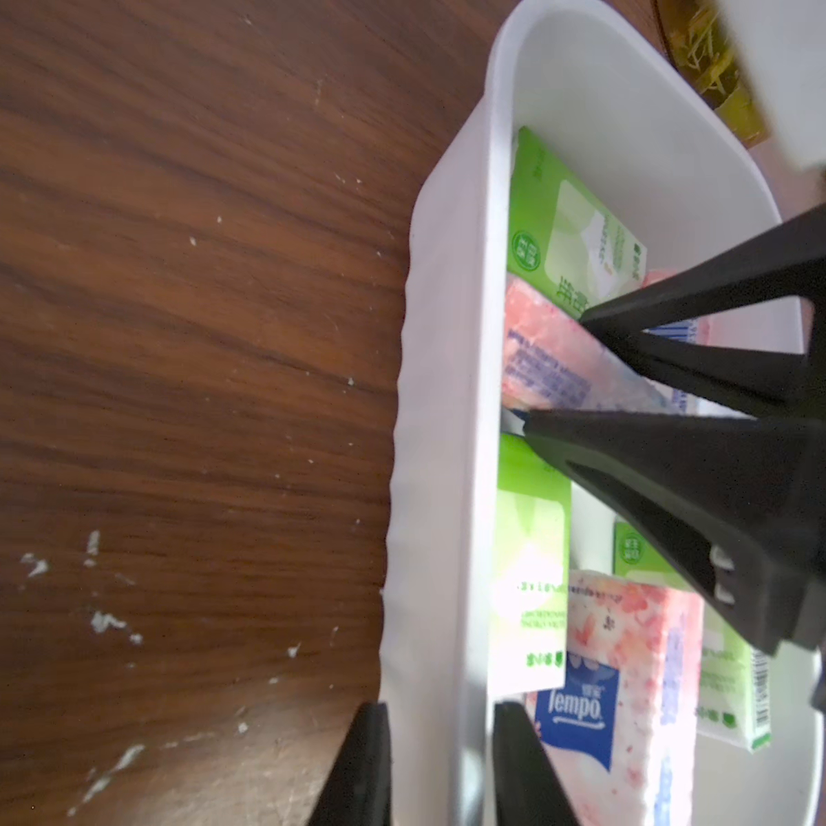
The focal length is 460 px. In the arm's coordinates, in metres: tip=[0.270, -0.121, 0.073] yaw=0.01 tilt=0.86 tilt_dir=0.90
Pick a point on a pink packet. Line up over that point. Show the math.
Pink packet: at (615, 724)
Going straight down, the gripper lands at: (454, 711)
Offset right in the image ~ 0.069 m
Offset up in the image ~ -0.020 m
Image right, in the arm's axes = (cos(yaw), sin(yaw)) = (cos(0.01), sin(0.01)) = (1.000, 0.010)
Image up, in the arm's axes = (-sin(yaw), cos(yaw)) = (-0.010, 1.000)
Move = offset right * image right + offset up * image up = 0.069 * (1.000, 0.010) + (-0.020) * (-0.010, 1.000) = (0.069, -0.019) m
Goal = tip + move = (0.270, -0.121) + (0.069, -0.019) = (0.339, -0.140) m
Length of the move = sqrt(0.069**2 + (-0.019)**2) = 0.072 m
Lined up already (within 0.02 m)? 0.072 >= 0.02, so no
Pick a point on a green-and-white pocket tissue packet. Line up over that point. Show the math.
Green-and-white pocket tissue packet: at (533, 509)
Going straight down, the gripper lands at: (454, 711)
Offset right in the image ~ 0.043 m
Offset up in the image ~ 0.041 m
Image right, in the arm's axes = (cos(yaw), sin(yaw)) = (cos(0.01), sin(0.01)) = (1.000, 0.010)
Image up, in the arm's axes = (-sin(yaw), cos(yaw)) = (-0.010, 1.000)
Move = offset right * image right + offset up * image up = 0.043 * (1.000, 0.010) + 0.041 * (-0.010, 1.000) = (0.043, 0.041) m
Goal = tip + move = (0.270, -0.121) + (0.043, 0.041) = (0.313, -0.080) m
Length of the move = sqrt(0.043**2 + 0.041**2) = 0.059 m
Lined up already (within 0.02 m)? 0.059 >= 0.02, so no
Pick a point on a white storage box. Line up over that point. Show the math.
White storage box: at (579, 81)
Going straight down, the gripper lands at: (454, 711)
Offset right in the image ~ 0.048 m
Offset up in the image ~ 0.167 m
Image right, in the arm's axes = (cos(yaw), sin(yaw)) = (cos(0.01), sin(0.01)) = (1.000, 0.010)
Image up, in the arm's axes = (-sin(yaw), cos(yaw)) = (-0.010, 1.000)
Move = offset right * image right + offset up * image up = 0.048 * (1.000, 0.010) + 0.167 * (-0.010, 1.000) = (0.046, 0.167) m
Goal = tip + move = (0.270, -0.121) + (0.046, 0.167) = (0.316, 0.046) m
Length of the move = sqrt(0.046**2 + 0.167**2) = 0.173 m
Lined up already (within 0.02 m)? 0.173 >= 0.02, so no
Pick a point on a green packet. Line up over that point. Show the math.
Green packet: at (735, 666)
Going straight down, the gripper lands at: (454, 711)
Offset right in the image ~ 0.124 m
Offset up in the image ~ -0.011 m (as if seen from straight overhead; perspective puts the point's pixel above the landing spot)
Image right, in the arm's axes = (cos(yaw), sin(yaw)) = (cos(0.01), sin(0.01)) = (1.000, 0.010)
Image up, in the arm's axes = (-sin(yaw), cos(yaw)) = (-0.010, 1.000)
Move = offset right * image right + offset up * image up = 0.124 * (1.000, 0.010) + (-0.011) * (-0.010, 1.000) = (0.124, -0.010) m
Goal = tip + move = (0.270, -0.121) + (0.124, -0.010) = (0.394, -0.131) m
Length of the move = sqrt(0.124**2 + (-0.010)**2) = 0.124 m
Lined up already (within 0.02 m)? 0.124 >= 0.02, so no
